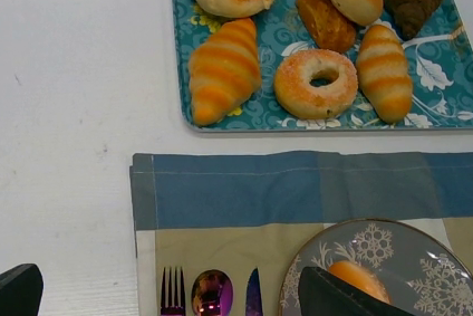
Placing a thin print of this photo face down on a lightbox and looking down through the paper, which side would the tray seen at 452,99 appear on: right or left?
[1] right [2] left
[2] left
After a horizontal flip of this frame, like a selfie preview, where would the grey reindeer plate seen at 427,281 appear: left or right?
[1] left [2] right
[1] left
